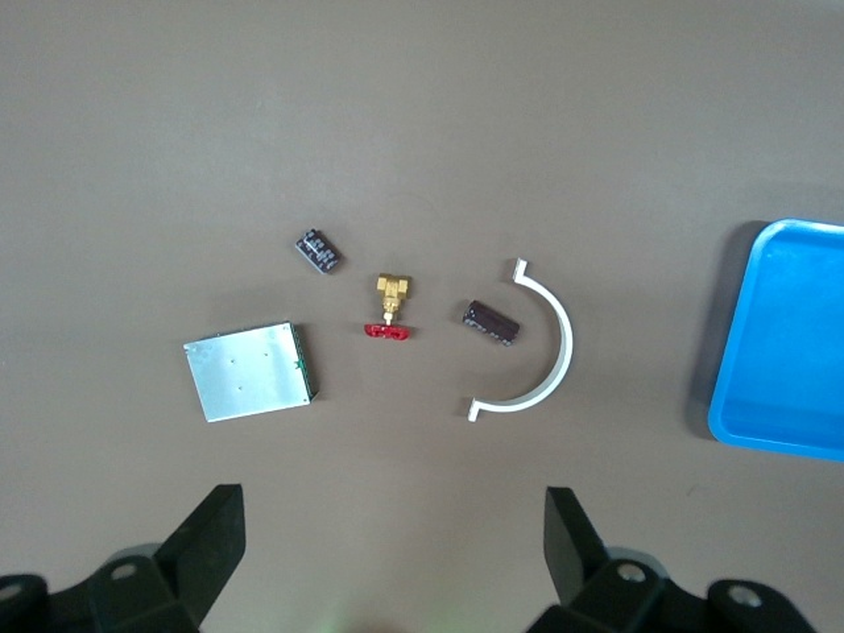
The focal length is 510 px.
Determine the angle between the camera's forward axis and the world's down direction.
11 degrees
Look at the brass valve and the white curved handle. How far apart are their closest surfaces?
11.2 cm
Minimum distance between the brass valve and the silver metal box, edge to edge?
10.1 cm
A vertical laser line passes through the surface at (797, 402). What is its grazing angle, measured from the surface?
90 degrees
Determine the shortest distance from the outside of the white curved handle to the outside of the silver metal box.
18.3 cm
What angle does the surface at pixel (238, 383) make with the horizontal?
1 degree
